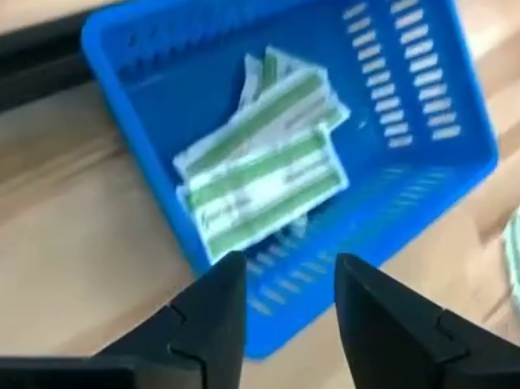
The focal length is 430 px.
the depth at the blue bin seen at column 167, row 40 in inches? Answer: Approx. 6.0 inches
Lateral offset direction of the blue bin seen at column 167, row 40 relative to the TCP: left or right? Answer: Left
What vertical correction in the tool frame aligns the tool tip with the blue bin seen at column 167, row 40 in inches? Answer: 2.3 inches up
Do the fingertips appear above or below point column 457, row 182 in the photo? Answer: Below
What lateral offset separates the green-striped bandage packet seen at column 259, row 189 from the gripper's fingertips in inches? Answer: 0.3 inches left
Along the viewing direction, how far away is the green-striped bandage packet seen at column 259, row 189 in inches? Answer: Approx. 7.1 inches
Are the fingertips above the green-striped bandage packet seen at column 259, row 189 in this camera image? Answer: No
